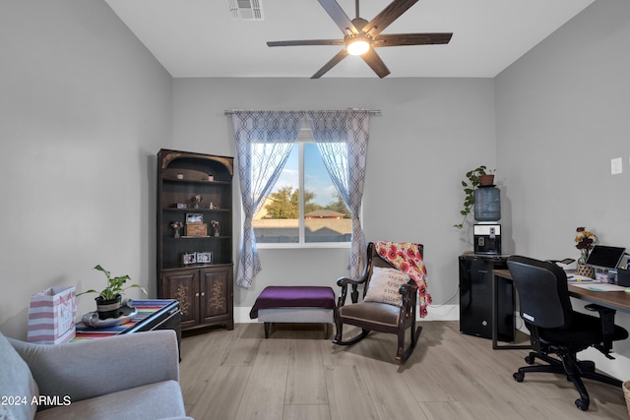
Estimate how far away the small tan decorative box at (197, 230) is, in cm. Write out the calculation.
Edge pixels: (185, 229), (207, 229)
Actual size ~ 24.0 cm
Size in pixels = 207 - 185 = 22 px
Focal length ~ 310 px
Distance from the camera = focal length * actual size / size in pixels = 310 * 24.0 / 22 = 338.2 cm
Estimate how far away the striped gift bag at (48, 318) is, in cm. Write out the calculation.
Edge pixels: (51, 288), (51, 344)
Actual size ~ 29.8 cm
Size in pixels = 344 - 288 = 56 px
Distance from the camera = focal length * actual size / size in pixels = 310 * 29.8 / 56 = 165.0 cm
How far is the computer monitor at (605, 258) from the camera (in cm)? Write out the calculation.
Edge pixels: (588, 255), (622, 258)
Actual size ~ 26.4 cm
Size in pixels = sqrt((622 - 588)**2 + (258 - 255)**2) = 34 px
Distance from the camera = focal length * actual size / size in pixels = 310 * 26.4 / 34 = 240.7 cm
